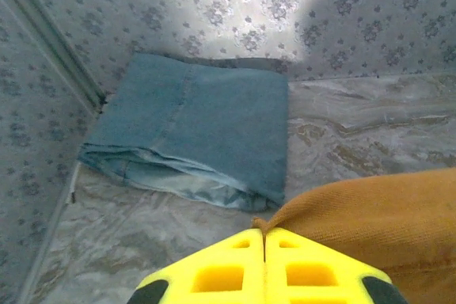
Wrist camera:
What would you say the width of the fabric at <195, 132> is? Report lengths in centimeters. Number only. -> 34
